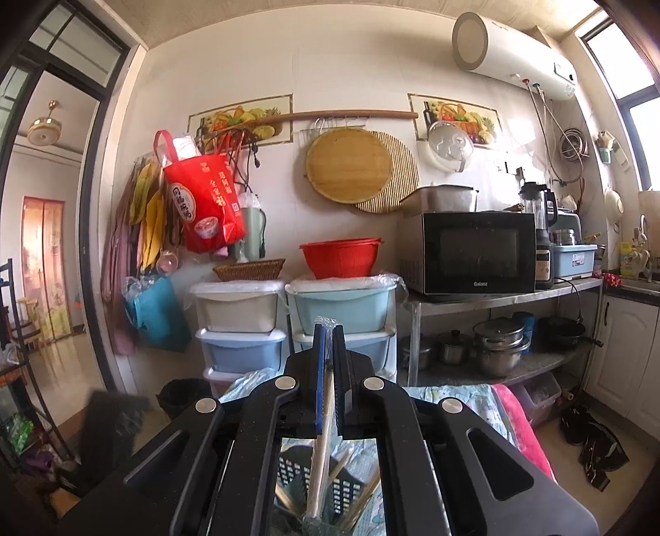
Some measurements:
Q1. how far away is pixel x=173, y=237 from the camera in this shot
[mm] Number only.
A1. 1069

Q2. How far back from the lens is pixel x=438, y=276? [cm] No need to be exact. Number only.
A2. 73

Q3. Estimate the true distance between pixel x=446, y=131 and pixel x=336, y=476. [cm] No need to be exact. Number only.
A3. 133

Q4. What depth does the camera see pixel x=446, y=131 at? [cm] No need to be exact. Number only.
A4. 100

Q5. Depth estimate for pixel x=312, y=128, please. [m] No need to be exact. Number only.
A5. 1.05

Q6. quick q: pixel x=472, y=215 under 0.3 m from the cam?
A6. no

